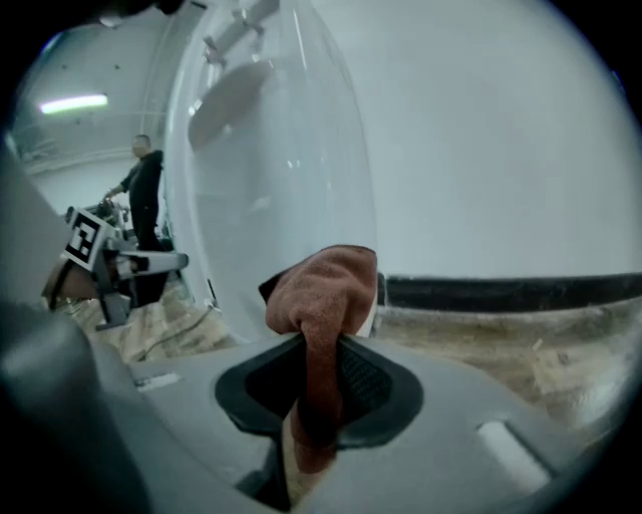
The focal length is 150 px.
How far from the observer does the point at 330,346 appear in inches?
3.44

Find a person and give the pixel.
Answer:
(145, 192)

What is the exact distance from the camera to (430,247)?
12.69 inches

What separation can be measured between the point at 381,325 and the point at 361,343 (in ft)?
1.16

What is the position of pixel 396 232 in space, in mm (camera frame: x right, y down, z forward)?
(186, -63, 355)

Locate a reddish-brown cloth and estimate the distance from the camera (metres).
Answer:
(321, 302), 0.101 metres

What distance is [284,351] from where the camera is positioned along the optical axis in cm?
7.3

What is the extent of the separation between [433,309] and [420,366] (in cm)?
41.4

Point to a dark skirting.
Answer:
[522, 292]

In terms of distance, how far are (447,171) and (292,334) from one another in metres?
0.41

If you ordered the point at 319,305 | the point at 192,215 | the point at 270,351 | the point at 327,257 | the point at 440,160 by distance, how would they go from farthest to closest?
the point at 192,215, the point at 440,160, the point at 327,257, the point at 319,305, the point at 270,351

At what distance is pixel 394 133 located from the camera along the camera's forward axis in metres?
0.28

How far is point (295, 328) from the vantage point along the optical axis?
0.315 feet

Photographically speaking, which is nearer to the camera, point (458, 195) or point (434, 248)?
point (458, 195)

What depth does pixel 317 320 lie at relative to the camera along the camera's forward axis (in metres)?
0.09

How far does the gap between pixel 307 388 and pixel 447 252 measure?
1.289ft

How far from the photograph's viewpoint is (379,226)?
0.37 m

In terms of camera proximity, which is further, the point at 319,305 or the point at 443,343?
the point at 443,343

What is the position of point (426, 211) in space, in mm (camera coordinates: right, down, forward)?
(242, -107, 304)

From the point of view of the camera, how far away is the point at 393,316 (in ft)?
1.29
